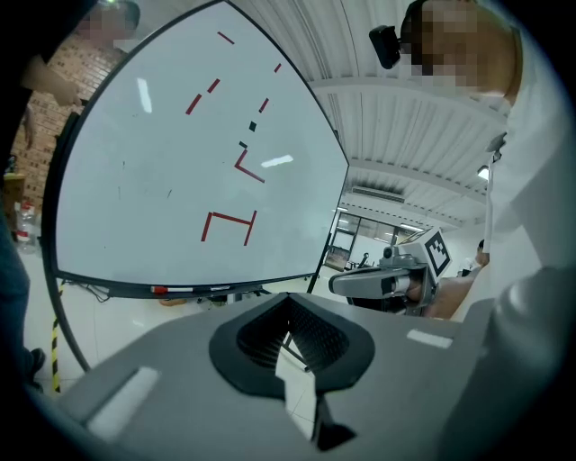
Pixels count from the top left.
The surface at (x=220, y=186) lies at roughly thirty-three centimetres from the camera.
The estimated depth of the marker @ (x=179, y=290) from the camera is twenty-nine centimetres.
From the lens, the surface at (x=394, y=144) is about one hundred sixty-six centimetres away.
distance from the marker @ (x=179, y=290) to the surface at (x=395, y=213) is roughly five hundred twenty-two centimetres
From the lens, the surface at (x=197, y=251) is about thirty-two centimetres away.
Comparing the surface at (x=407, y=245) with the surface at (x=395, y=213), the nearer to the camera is the surface at (x=407, y=245).
